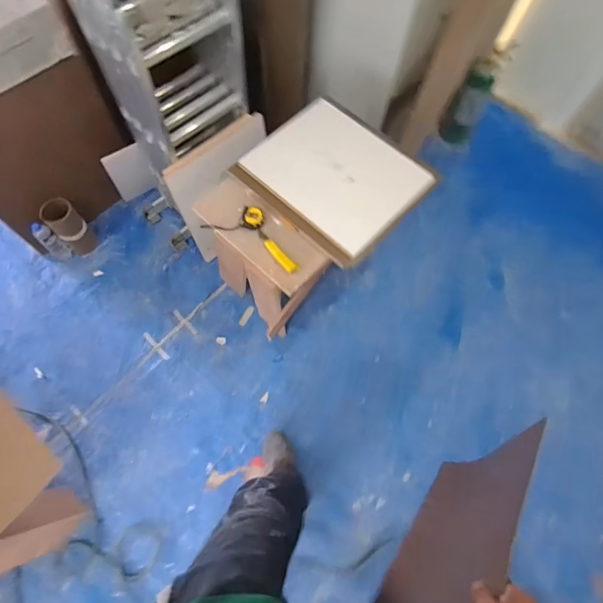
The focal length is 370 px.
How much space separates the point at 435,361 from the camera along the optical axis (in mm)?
1535

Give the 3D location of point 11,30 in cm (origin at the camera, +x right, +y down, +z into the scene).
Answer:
(-86.0, -80.3, 109.2)

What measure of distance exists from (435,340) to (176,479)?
1133 millimetres

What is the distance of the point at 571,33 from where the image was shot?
1781mm

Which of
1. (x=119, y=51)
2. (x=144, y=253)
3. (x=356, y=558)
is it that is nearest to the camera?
(x=119, y=51)

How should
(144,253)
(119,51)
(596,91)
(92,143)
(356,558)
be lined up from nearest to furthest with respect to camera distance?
(119,51), (356,558), (92,143), (144,253), (596,91)

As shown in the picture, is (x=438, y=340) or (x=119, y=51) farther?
(x=438, y=340)

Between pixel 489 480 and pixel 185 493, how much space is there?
100.2 cm

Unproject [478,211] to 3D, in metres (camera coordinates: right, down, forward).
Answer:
(0.861, -0.437, 1.828)

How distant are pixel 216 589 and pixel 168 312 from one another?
3.813 feet

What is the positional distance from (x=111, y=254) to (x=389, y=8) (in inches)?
55.29

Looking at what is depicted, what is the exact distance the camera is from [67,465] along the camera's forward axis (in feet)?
4.265

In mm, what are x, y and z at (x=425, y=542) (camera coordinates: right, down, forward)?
(300, 584, 913)

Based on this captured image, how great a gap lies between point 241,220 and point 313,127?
0.422 m

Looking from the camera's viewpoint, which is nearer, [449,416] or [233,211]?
[233,211]

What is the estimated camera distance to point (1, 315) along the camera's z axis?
59.89 inches

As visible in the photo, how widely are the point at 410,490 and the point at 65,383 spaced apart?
1.370 m

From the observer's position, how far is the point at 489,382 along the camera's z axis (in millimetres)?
1591

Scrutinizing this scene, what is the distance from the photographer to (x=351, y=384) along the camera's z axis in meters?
1.477

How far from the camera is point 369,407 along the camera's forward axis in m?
1.439

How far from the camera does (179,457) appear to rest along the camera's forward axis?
1358mm

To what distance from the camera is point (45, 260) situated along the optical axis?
162.8cm

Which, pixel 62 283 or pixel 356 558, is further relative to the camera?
pixel 62 283
